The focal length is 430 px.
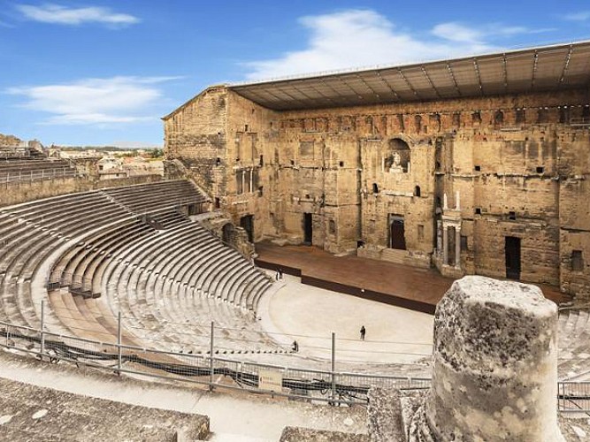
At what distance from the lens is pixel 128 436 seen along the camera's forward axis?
3.83 meters

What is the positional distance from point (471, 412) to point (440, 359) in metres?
0.35

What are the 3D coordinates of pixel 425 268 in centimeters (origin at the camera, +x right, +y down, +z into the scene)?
(792, 288, 2622)

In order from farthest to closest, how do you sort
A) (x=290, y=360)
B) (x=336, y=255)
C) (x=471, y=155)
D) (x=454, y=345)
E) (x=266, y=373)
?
(x=336, y=255), (x=471, y=155), (x=290, y=360), (x=266, y=373), (x=454, y=345)

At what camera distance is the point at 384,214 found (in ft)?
94.4

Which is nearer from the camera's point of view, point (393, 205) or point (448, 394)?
point (448, 394)

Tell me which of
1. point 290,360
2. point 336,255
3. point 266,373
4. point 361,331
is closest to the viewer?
point 266,373

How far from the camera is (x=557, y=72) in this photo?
20551 mm

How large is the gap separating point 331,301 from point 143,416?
17.3 m

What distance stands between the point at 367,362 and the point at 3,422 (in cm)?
1065

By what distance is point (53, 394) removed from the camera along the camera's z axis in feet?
15.3

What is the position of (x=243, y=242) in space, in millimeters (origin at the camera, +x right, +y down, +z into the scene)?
(-3248, 1369, 27025)

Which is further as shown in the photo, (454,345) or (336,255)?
(336,255)

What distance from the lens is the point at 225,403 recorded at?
18.2 feet

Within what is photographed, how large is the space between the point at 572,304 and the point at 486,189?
7475 millimetres

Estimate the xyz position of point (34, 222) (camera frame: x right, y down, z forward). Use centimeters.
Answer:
(-1028, 5, 1668)

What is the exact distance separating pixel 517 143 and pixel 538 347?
78.8ft

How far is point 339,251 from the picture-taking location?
2968 cm

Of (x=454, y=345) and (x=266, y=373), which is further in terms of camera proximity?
(x=266, y=373)

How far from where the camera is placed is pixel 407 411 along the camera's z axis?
3.24 m

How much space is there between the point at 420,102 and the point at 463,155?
14.7 ft

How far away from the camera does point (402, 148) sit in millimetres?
28285

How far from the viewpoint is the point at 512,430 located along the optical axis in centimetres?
258
